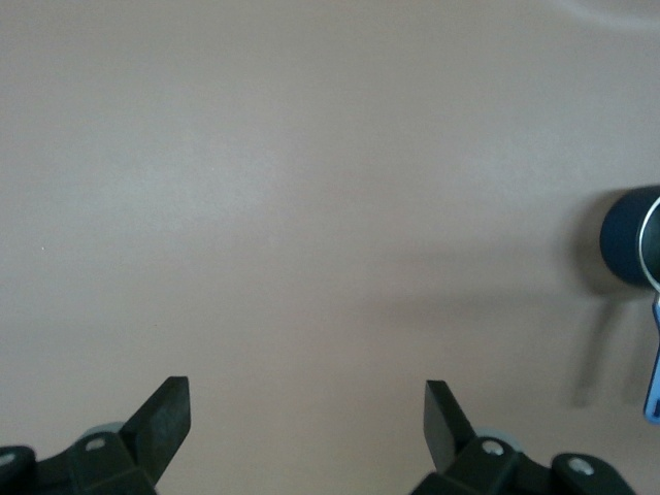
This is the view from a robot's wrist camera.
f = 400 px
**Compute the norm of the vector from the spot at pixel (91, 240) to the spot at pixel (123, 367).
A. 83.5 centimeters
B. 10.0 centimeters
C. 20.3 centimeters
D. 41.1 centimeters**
C

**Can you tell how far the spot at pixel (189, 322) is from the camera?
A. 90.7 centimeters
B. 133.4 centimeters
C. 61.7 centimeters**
C

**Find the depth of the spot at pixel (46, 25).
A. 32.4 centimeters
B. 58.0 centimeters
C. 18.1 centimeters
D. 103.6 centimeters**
B

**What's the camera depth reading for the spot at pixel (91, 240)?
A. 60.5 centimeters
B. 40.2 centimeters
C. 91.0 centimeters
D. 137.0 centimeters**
A

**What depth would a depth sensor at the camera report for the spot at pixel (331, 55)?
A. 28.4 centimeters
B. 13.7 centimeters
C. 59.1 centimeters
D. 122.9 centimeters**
C

